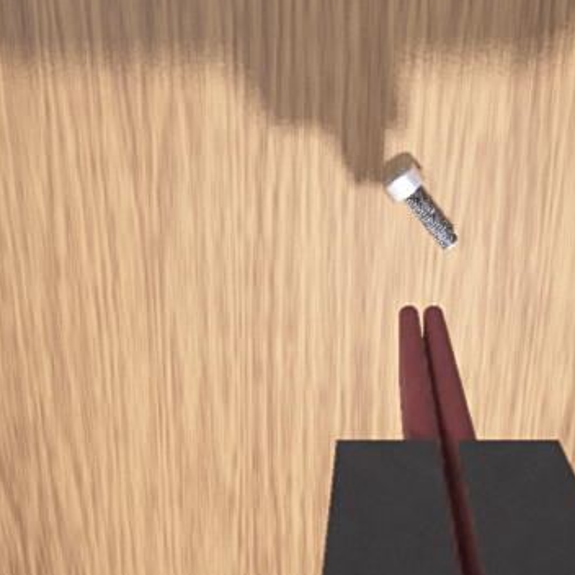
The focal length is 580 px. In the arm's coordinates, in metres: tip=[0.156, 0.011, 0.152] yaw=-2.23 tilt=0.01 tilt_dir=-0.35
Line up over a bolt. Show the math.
Bolt: pixel (418, 203)
Where the gripper would land: (403, 235)
Offset right in the image ≈ 0.006 m
Offset up in the image ≈ 0.016 m
Image right, in the arm's axes = (cos(yaw), sin(yaw)) = (cos(-2.23), sin(-2.23)) = (-0.612, -0.790)
Image up, in the arm's axes = (-sin(yaw), cos(yaw)) = (0.790, -0.612)
Move = offset right × image right + offset up × image up = 0.006 × (-0.612, -0.790) + 0.016 × (0.790, -0.612) = (0.009, -0.015) m
New position = tip + move = (0.156, 0.011) + (0.009, -0.015) = (0.165, -0.004) m
Length of the move = √(0.009² + (-0.015)²) = 0.017 m
Lined up already (within 0.02 m)? 0.017 < 0.02, so yes
